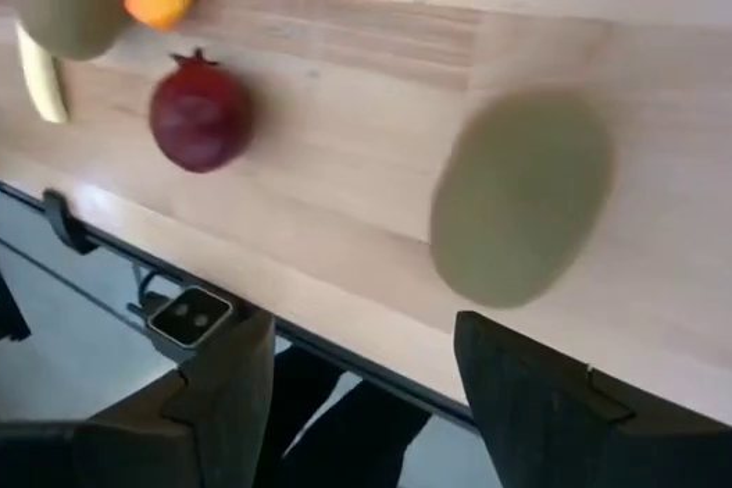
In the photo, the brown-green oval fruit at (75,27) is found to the left of the gripper.
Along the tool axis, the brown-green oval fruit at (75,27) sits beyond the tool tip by 0.135 m.
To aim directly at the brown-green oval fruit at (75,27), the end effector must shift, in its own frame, up.
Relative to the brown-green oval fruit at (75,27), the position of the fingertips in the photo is lower.
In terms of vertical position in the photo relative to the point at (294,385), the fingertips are further up.
